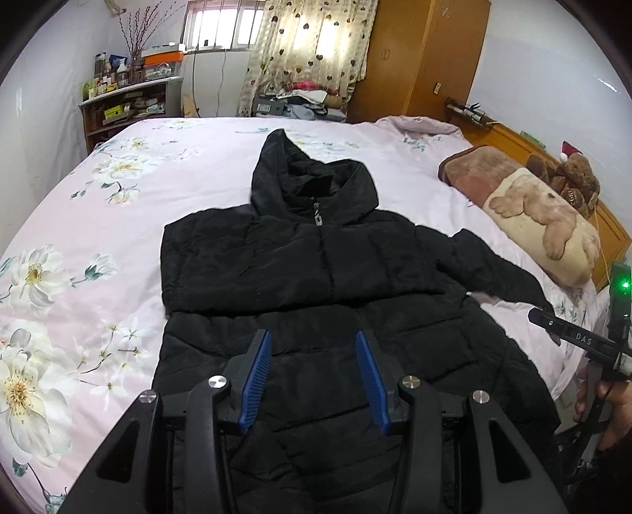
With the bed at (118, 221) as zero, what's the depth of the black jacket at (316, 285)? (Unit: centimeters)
About -4.9cm.
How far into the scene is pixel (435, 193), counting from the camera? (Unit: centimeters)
About 71.0cm.
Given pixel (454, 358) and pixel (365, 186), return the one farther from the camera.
Pixel (365, 186).
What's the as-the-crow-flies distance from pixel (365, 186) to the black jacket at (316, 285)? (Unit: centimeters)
About 29.1cm.
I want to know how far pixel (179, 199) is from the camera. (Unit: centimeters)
About 43.3cm.
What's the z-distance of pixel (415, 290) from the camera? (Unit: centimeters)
About 33.8cm.
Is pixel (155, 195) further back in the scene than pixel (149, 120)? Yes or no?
No.
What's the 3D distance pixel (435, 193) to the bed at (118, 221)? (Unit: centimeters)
About 87.8cm.
